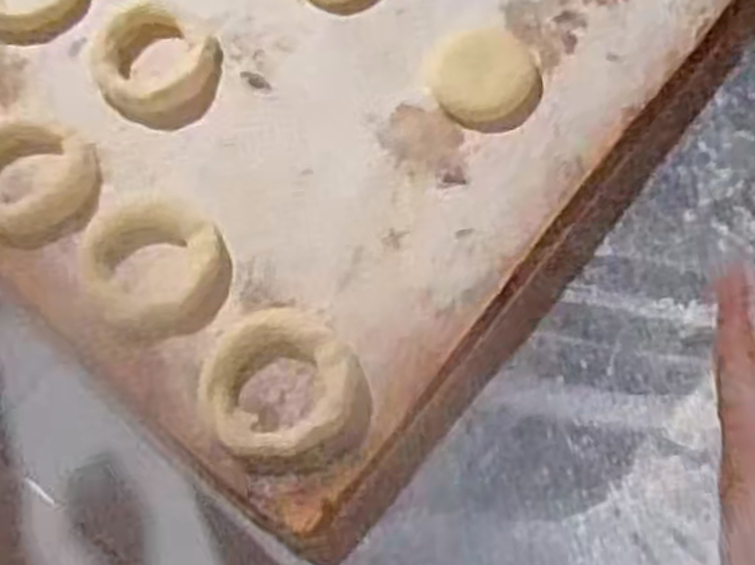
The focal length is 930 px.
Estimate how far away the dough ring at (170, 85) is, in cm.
45.8
